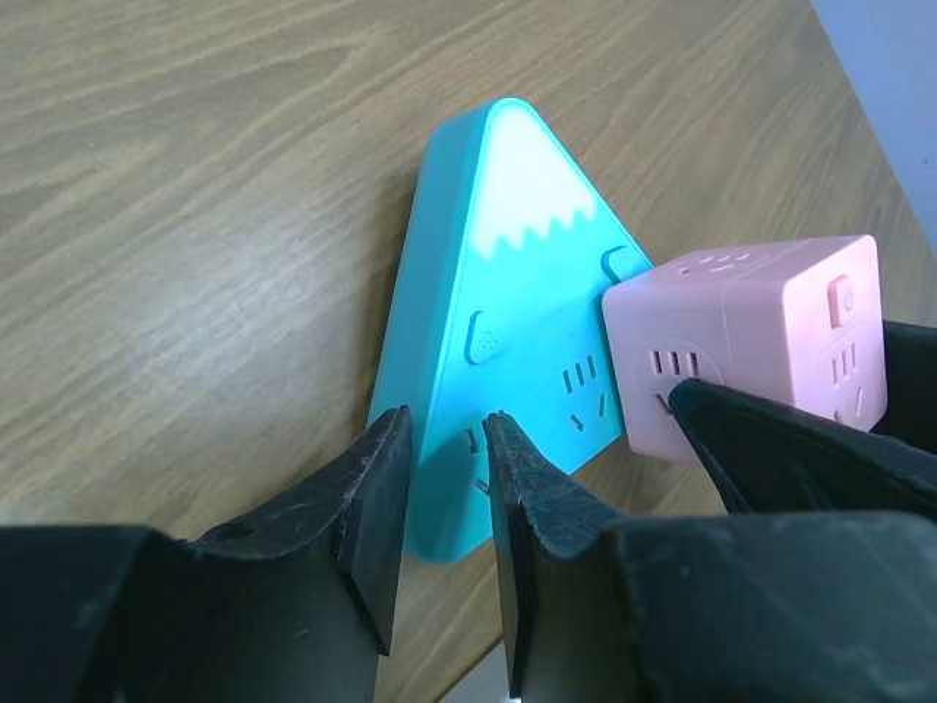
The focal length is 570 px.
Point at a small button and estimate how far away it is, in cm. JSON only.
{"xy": [844, 306], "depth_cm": 15.7}
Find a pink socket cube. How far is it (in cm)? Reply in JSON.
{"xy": [769, 321], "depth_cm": 14.7}
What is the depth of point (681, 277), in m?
0.177
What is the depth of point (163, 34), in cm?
16.3
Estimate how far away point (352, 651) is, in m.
0.078
